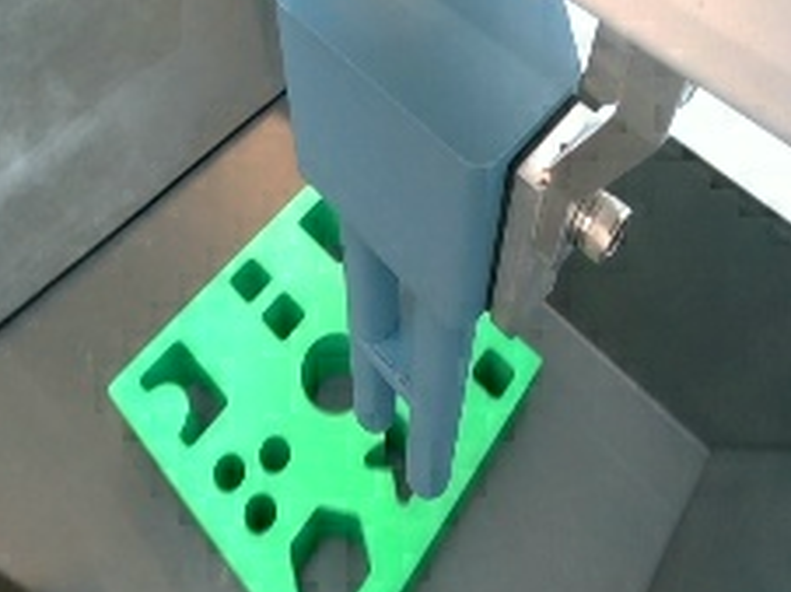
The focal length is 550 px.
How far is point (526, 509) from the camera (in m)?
0.42
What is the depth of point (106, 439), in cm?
43.1
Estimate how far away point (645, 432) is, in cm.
44.6
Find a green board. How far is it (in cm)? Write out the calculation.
Position in the image: (239, 401)
Opposite edges: (162, 332), (440, 533)
Size in the image = sqrt((440 - 162)^2 + (533 - 332)^2) = 343 px
Actual size: about 23.5 cm
Distance = focal length * actual size / size in the image = 550 * 23.5 / 343 = 37.7 cm
